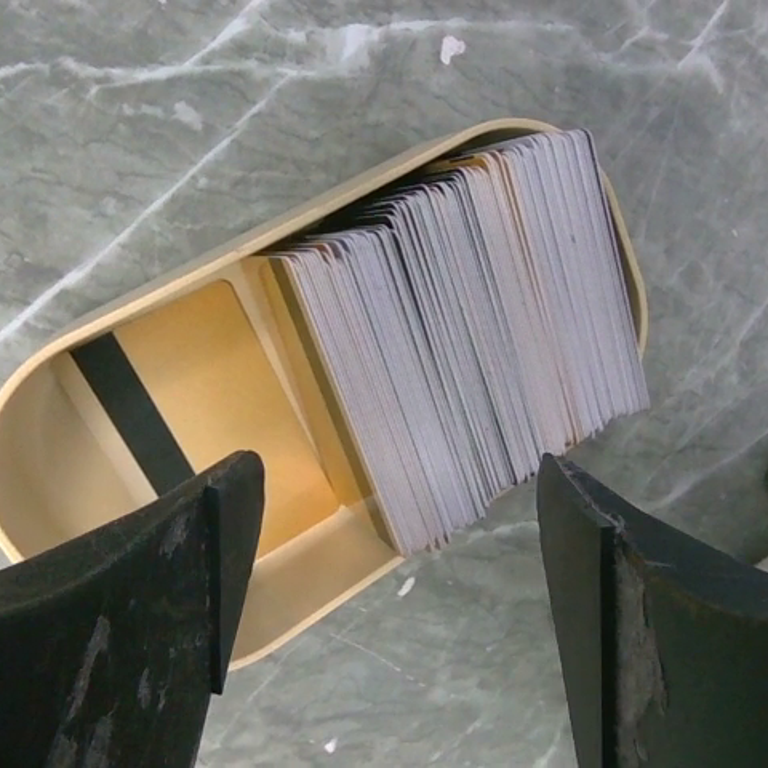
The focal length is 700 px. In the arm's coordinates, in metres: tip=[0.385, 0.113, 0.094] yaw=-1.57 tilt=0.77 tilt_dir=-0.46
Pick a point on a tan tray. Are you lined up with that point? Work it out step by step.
Tan tray: pixel (207, 327)
Spot straight below the gripper: (358, 434)
Offset right in the picture ≈ -0.030 m
Offset up in the picture ≈ 0.022 m
Picture right, in the arm's axes = (cos(yaw), sin(yaw)) = (cos(-1.57), sin(-1.57)) = (0.001, -1.000)
Picture up, in the arm's axes = (-sin(yaw), cos(yaw)) = (1.000, 0.001)
Move = offset right × picture right + offset up × picture up = -0.030 × (0.001, -1.000) + 0.022 × (1.000, 0.001) = (0.022, 0.030) m
Target = tip + move = (0.385, 0.113) + (0.022, 0.030) = (0.407, 0.143) m
Length of the move = √(0.022² + 0.030²) = 0.037 m
Lined up (within 0.02 m)? 0.037 ≥ 0.02, so no
